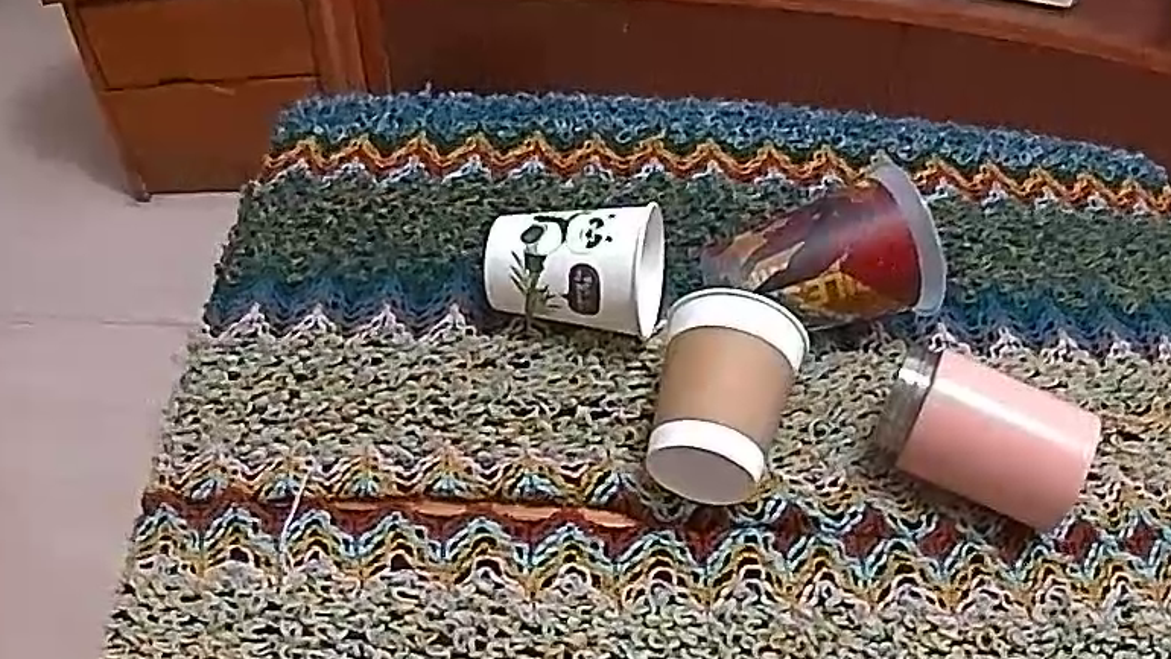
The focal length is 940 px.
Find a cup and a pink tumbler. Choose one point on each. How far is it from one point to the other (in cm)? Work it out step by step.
Cup: at (738, 347), depth ≈ 43.4 cm
Pink tumbler: at (983, 437), depth ≈ 42.9 cm
Gap across the image ≈ 12.5 cm
Depth gap = 43.4 − 42.9 = 0.5 cm
Total distance = √(gap across the image² + depth gap²) = √(12.5² + 0.5²) = 12.5 cm
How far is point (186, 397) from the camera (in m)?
0.478
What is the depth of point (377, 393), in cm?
48.4
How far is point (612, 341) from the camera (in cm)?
51.4
